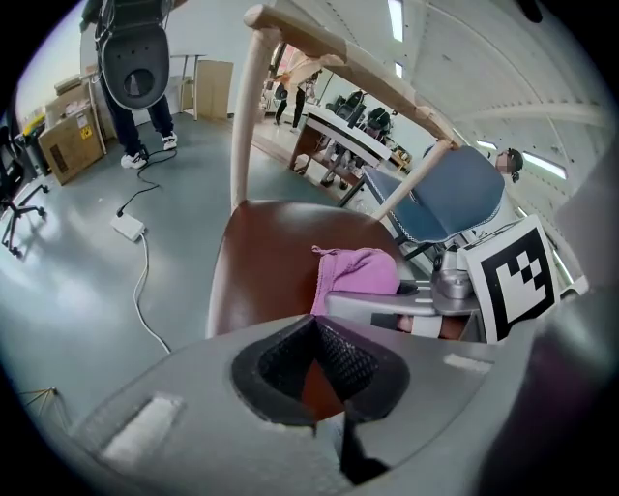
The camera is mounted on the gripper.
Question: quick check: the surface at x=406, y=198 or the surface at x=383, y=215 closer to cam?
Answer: It's the surface at x=383, y=215.

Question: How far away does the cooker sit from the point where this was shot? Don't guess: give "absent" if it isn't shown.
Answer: absent

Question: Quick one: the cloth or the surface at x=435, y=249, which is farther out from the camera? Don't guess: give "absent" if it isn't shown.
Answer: I think the surface at x=435, y=249.

